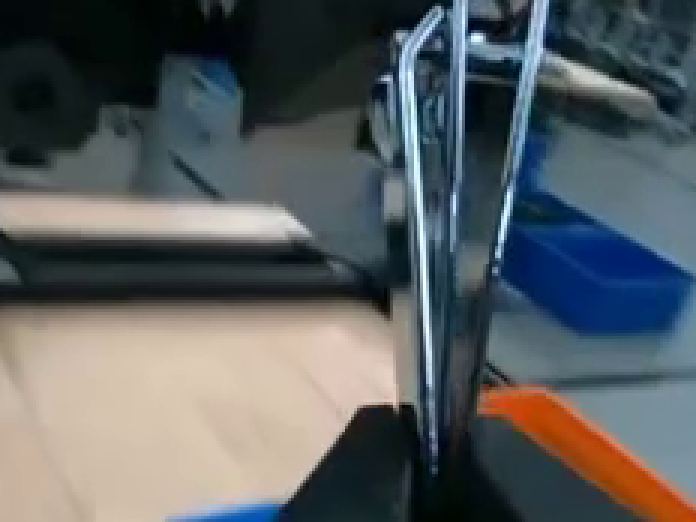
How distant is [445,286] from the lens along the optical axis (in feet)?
0.347

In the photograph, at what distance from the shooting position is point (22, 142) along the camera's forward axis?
0.176 m

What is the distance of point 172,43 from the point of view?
175 mm

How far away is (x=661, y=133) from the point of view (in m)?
6.064

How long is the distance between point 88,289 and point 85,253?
4.1 centimetres

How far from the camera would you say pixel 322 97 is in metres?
0.156

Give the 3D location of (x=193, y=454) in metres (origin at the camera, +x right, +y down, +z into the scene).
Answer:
(-0.082, 0.103, 0.513)

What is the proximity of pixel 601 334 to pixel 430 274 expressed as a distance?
3228 mm

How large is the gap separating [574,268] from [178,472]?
2811 millimetres

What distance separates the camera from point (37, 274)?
610mm

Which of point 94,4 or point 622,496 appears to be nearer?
point 94,4

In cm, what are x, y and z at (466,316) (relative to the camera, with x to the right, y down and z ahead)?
(1.3, 0.6, 10.6)

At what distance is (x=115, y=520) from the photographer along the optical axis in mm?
449

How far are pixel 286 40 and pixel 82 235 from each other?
0.559 meters

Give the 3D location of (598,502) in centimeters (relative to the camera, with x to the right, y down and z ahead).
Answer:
(2.1, 2.0, 8.0)

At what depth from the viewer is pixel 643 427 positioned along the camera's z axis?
8.790ft

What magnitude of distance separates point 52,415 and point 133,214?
269 mm

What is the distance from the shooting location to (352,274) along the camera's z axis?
75.8 centimetres

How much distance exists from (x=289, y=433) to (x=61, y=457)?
13.5 centimetres
